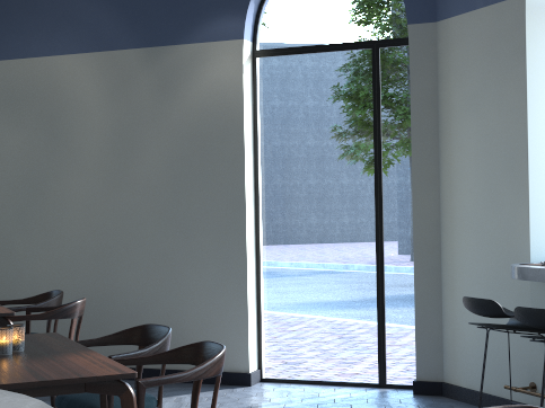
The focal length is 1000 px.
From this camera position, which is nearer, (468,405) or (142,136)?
(468,405)

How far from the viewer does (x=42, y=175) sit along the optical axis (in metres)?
8.35

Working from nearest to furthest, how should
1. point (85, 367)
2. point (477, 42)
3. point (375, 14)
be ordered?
point (85, 367)
point (477, 42)
point (375, 14)

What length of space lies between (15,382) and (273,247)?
432cm

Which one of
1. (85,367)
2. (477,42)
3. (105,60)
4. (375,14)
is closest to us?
(85,367)

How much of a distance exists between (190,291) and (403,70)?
238 cm

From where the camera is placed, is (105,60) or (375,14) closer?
(375,14)

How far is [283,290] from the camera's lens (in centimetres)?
784

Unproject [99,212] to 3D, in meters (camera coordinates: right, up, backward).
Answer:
(-1.42, -0.07, -8.17)

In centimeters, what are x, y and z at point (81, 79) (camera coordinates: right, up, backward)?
(-157, 103, -822)

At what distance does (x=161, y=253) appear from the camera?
314 inches

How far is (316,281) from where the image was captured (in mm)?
7747

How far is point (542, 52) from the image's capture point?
6372 millimetres

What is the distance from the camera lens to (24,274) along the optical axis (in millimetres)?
8423

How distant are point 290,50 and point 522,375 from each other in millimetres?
3045

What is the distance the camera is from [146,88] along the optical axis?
8.02 meters

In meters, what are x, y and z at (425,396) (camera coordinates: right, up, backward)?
(1.10, -1.38, -7.20)

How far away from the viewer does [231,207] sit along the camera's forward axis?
7.76 meters

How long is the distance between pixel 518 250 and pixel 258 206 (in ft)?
7.37

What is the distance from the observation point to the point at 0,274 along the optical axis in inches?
335

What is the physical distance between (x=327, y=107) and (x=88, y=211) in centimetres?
216

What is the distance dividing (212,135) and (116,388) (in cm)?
414

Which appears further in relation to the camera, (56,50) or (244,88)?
(56,50)
